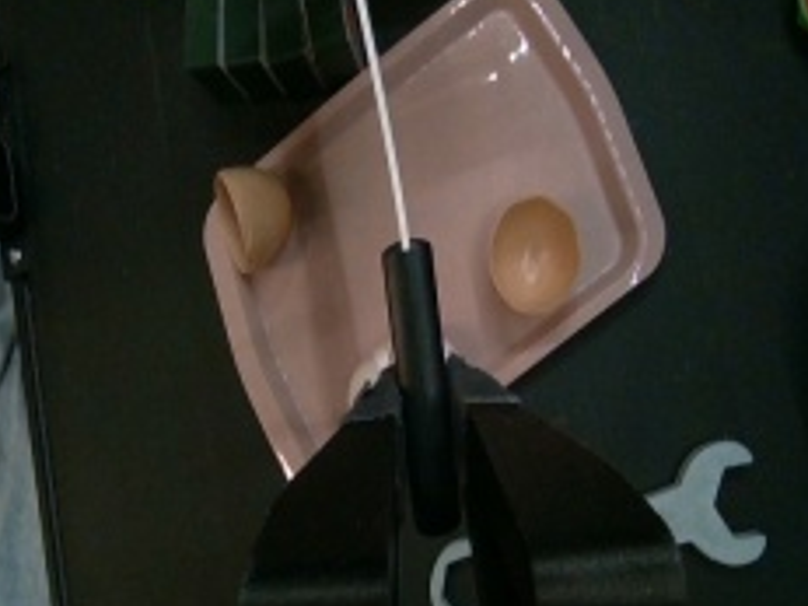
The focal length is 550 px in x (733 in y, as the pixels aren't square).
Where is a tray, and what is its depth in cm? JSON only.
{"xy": [585, 106], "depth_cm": 28.1}
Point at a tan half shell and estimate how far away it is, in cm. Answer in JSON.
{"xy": [250, 215], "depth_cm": 27.5}
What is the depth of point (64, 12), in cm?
34.6
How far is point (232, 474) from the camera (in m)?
0.30
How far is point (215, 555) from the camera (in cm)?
30.0
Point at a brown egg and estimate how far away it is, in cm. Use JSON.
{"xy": [536, 250], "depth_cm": 25.8}
